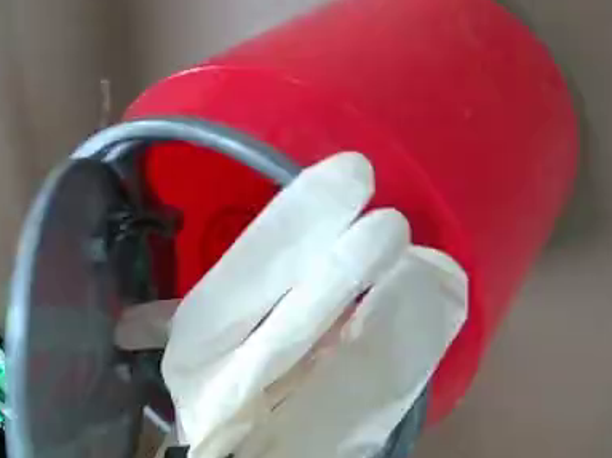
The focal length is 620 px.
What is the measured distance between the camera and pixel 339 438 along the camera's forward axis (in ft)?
0.494

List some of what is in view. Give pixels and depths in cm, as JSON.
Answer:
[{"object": "gloves", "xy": [306, 335], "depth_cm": 15.3}]

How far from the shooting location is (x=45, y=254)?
168mm

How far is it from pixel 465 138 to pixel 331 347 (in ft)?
0.348

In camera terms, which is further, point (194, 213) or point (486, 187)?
point (194, 213)

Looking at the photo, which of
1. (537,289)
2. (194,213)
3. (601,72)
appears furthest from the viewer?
(537,289)

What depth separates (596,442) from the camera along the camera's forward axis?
1.371 ft

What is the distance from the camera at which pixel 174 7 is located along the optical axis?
0.422 meters

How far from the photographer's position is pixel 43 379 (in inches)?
6.47

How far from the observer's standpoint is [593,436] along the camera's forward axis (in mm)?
417

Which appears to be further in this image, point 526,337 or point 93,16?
point 93,16

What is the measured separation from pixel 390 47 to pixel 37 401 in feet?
0.578

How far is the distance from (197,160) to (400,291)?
0.141m

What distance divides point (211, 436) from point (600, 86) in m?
0.273

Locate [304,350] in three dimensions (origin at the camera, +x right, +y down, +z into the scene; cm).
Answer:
(-0.1, 3.0, 15.3)

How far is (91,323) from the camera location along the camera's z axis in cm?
20.7

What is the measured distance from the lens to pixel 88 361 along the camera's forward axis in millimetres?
201

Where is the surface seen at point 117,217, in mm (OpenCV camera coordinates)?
(-72, -4, 231)
